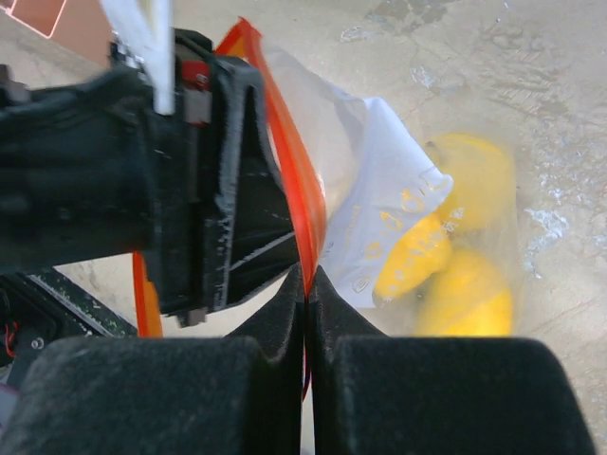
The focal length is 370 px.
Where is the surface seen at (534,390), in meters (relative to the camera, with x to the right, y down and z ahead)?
(0.019, 0.013, 0.031)

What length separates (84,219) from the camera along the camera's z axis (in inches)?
4.48

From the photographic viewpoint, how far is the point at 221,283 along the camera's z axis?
0.15 meters

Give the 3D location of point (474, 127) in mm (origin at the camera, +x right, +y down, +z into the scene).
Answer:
(138, -88, 310)

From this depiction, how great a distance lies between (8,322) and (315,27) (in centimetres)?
50.8

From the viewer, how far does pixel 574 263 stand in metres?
0.29

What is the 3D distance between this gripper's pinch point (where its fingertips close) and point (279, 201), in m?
0.03

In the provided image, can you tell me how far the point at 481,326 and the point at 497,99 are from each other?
185 millimetres

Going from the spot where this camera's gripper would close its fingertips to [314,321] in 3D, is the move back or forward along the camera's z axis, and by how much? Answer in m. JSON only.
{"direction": "back", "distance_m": 0.060}

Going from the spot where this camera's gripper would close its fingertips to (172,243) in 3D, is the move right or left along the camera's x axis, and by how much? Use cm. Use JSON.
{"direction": "left", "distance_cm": 4.6}

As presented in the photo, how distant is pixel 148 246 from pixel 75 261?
0.076 feet

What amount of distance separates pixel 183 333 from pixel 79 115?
0.33m

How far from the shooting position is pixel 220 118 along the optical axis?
0.388ft

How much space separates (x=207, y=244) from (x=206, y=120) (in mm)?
44

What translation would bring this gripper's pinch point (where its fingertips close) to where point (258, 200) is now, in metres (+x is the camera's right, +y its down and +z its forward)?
(-0.020, -0.029, 0.001)

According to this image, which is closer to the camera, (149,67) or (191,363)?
(191,363)

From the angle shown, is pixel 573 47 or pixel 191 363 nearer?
pixel 191 363

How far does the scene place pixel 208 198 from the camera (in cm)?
13.0

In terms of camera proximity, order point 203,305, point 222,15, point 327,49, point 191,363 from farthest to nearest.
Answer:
1. point 222,15
2. point 327,49
3. point 203,305
4. point 191,363

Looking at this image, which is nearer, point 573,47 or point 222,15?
point 573,47

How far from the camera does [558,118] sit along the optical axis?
291mm

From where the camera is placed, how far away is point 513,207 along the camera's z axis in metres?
0.30

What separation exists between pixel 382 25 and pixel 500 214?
199 mm

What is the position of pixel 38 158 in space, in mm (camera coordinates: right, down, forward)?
(-76, -21, 103)

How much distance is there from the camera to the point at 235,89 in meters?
0.11

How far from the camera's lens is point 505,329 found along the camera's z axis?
0.913 ft

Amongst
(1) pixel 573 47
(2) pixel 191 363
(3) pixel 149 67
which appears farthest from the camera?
(1) pixel 573 47
